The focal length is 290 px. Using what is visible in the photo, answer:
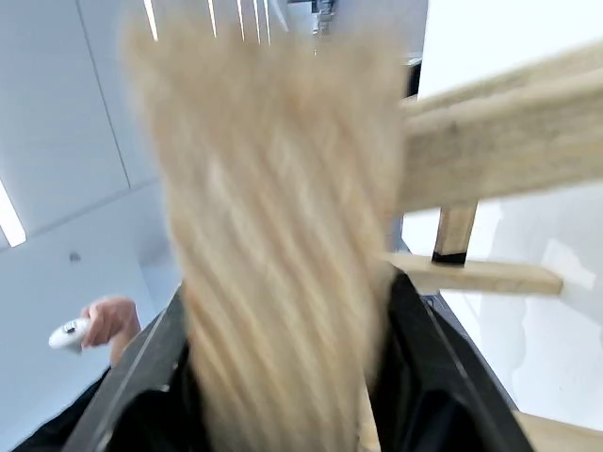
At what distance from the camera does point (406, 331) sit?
6.0 cm

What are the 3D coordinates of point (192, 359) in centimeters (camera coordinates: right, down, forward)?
(-2.2, 2.3, 5.8)

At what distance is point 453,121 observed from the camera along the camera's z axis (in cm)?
7.0

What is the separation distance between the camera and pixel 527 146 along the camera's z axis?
69 mm

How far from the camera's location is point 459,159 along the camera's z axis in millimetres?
72

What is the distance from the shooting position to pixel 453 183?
74 millimetres

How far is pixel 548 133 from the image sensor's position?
0.222 feet

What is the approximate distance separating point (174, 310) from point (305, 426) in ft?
0.124

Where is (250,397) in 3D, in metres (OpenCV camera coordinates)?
(-0.010, 0.031, 0.058)

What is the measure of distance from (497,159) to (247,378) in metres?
0.078

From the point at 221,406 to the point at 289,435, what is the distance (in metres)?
0.015

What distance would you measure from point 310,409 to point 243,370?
0.053ft

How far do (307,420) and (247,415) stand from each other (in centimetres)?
1.3

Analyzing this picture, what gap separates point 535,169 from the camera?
71 millimetres

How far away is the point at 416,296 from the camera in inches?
2.75

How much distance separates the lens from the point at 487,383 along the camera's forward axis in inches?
2.29

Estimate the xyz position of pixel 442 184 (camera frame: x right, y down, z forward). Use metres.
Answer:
(0.037, -0.016, 0.075)
